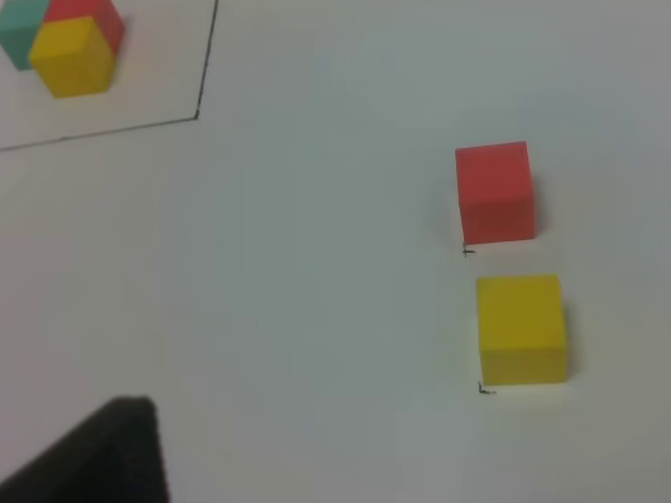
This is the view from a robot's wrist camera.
Operator: What's the depth of the red cube at pixel [495, 191] in this frame? Use a full sentence.
Robot: The depth at the red cube at pixel [495, 191] is 40.7 cm.
Operator: Ignore everything else; how wide is the red cube at pixel [495, 191]? Use a full sentence.
Robot: The real-world width of the red cube at pixel [495, 191] is close to 3.9 cm.
Operator: I need the actual distance from the red cube at pixel [495, 191] to the yellow cube at pixel [521, 327], not the on-screen one. Use a full sentence.
Robot: As the crow flies, the red cube at pixel [495, 191] to the yellow cube at pixel [521, 327] is 8.4 cm.
Operator: From this vantage point, how far off is the yellow cube at pixel [521, 327]? Use a full sentence.
Robot: From where the picture was taken, the yellow cube at pixel [521, 327] is about 35.6 cm away.
